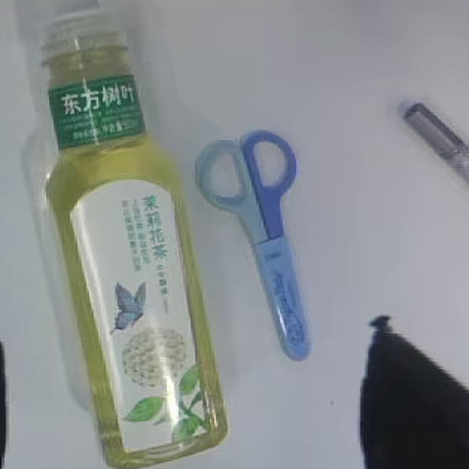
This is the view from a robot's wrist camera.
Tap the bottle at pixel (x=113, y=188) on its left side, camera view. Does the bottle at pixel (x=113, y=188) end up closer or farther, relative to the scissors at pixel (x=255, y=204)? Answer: Closer.
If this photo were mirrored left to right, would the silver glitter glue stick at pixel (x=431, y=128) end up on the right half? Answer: No.
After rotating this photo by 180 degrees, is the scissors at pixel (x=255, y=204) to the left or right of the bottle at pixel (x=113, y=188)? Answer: Left.
